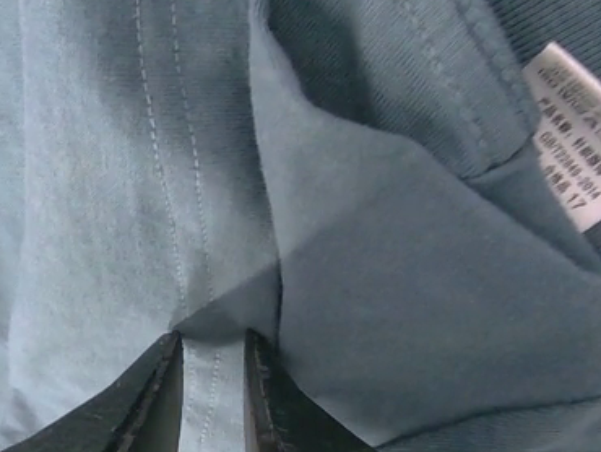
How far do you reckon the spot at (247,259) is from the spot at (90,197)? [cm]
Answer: 3.7cm.
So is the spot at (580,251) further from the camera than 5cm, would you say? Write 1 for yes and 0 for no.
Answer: 1
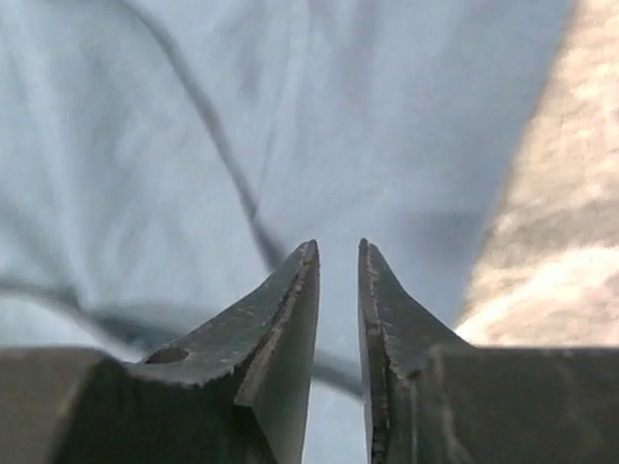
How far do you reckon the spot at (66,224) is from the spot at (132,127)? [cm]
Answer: 5.4cm.
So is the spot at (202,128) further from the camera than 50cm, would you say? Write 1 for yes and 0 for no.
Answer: 0
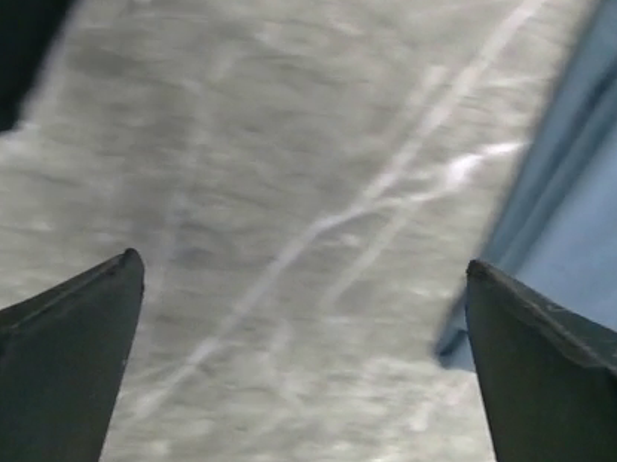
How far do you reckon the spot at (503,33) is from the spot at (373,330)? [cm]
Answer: 13.8cm.
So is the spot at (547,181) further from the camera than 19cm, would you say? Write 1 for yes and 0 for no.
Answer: 1
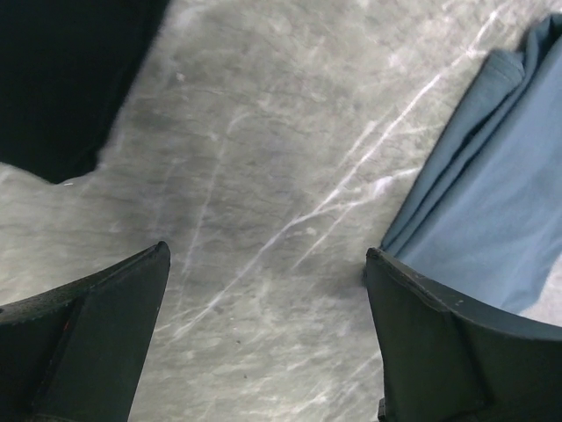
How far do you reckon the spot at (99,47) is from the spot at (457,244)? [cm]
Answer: 26.4cm.
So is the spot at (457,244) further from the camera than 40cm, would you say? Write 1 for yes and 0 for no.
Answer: 0
